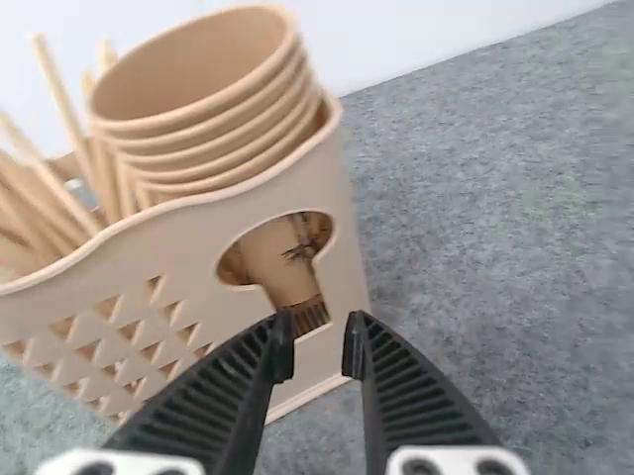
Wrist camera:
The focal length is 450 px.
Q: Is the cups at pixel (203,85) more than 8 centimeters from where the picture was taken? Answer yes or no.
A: yes
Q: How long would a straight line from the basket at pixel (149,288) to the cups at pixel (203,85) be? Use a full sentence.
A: The Euclidean distance from the basket at pixel (149,288) to the cups at pixel (203,85) measures 8.8 centimeters.
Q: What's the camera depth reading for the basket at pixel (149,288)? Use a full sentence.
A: The distance between the lens and the basket at pixel (149,288) is 16.3 centimeters.
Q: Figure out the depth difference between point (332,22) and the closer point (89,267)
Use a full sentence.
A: Behind point (89,267), at a greater camera distance, sits point (332,22), by 29.9 centimeters.
